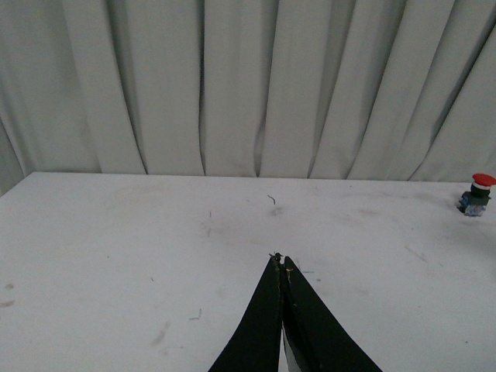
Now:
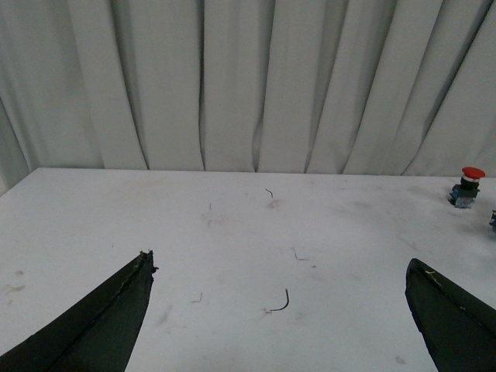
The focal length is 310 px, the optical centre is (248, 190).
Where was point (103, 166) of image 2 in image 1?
[100, 170]
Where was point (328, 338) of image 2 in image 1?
hidden
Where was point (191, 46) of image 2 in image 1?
[191, 47]
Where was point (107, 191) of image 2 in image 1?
[103, 197]
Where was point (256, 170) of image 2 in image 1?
[257, 175]
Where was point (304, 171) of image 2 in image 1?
[308, 176]
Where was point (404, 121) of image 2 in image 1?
[412, 125]
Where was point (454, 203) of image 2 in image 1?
[464, 211]
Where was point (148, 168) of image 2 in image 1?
[146, 173]
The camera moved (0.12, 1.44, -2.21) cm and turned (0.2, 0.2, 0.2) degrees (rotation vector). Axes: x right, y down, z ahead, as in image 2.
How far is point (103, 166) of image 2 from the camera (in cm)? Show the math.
In image 1: (100, 170)
Lens distortion: small
Corrected for the turn = (100, 170) rotated by (-0.2, -0.2, -0.2) degrees = (99, 172)
Shift in y = 172 − 166 = 6 px, too small to triangulate
Depth ≈ 68.2 cm
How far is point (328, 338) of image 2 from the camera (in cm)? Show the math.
In image 1: hidden, so can't triangulate
Depth ≈ 35.7 cm
